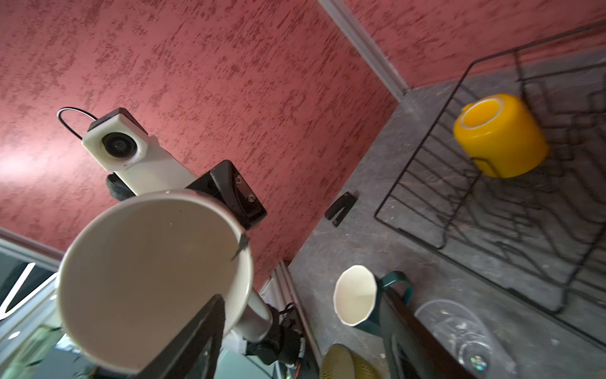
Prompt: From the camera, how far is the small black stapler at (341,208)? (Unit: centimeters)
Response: Seen from the camera, the small black stapler at (341,208) lies at a depth of 63.3 cm.

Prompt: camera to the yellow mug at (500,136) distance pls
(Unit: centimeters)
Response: The yellow mug at (500,136) lies at roughly 28.8 cm from the camera.

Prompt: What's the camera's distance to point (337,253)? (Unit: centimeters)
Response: Along the camera's viewing axis, point (337,253) is 58.2 cm out.

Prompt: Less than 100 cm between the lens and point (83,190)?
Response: yep

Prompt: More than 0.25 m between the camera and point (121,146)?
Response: nope

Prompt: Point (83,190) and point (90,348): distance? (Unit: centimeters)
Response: The distance separating point (83,190) and point (90,348) is roughly 70.3 cm.

